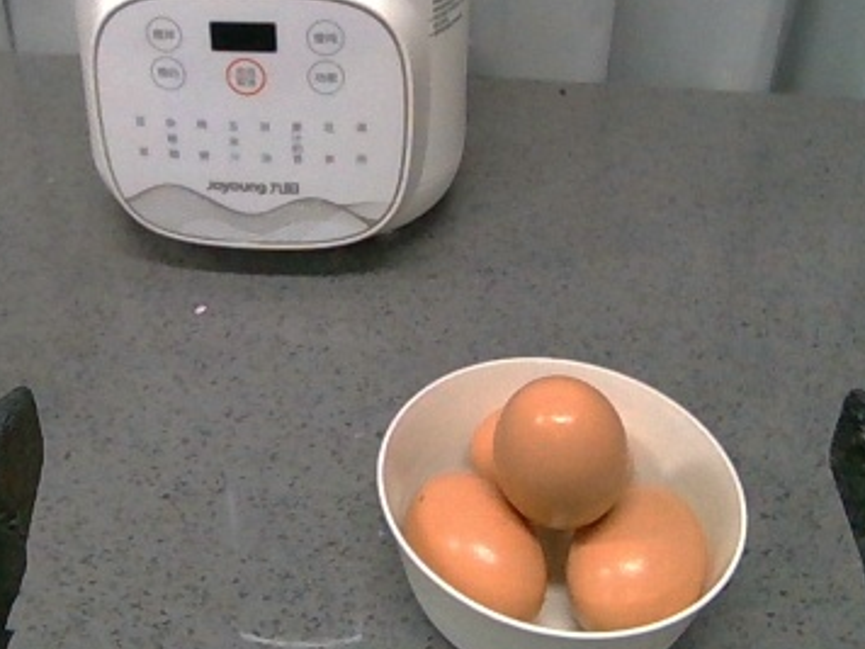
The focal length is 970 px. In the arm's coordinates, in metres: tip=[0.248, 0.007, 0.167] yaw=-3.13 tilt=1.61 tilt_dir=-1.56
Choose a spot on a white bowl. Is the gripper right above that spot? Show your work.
White bowl: at (703, 599)
Where the gripper would land: below the picture
Offset right in the picture ≈ 0.094 m
Offset up in the picture ≈ 0.119 m
Picture right, in the arm's axes = (cos(yaw), sin(yaw)) = (cos(-3.13), sin(-3.13)) = (-1.000, -0.012)
Picture up, in the arm's axes = (-sin(yaw), cos(yaw)) = (0.012, -1.000)
Move = offset right × picture right + offset up × picture up = 0.094 × (-1.000, -0.012) + 0.119 × (0.012, -1.000) = (-0.093, -0.120) m
Goal = tip + move = (0.248, 0.007) + (-0.093, -0.120) = (0.155, -0.113) m
Length of the move = √((-0.093)² + (-0.120)²) = 0.152 m
Lined up (within 0.02 m)? 0.152 ≥ 0.02, so no
